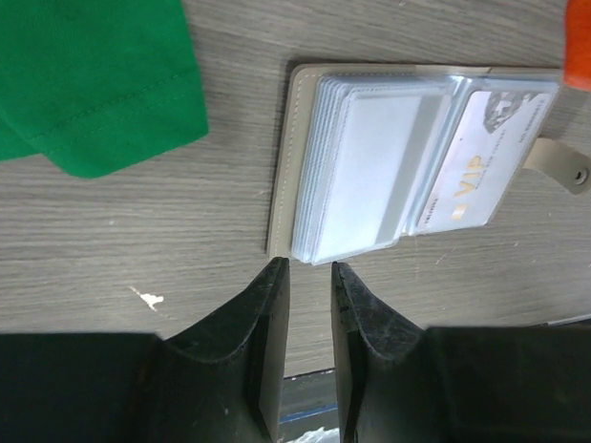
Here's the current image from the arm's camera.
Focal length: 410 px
Counting pixel columns from the left edge, does the white credit card seen at <504, 114> come after the middle column?
[A] yes
[B] no
Answer:
A
If you faced the camera, which of your ears, left or right, would be nearer to the white credit card seen at <504, 114>?
[A] right
[B] left
Answer:
B
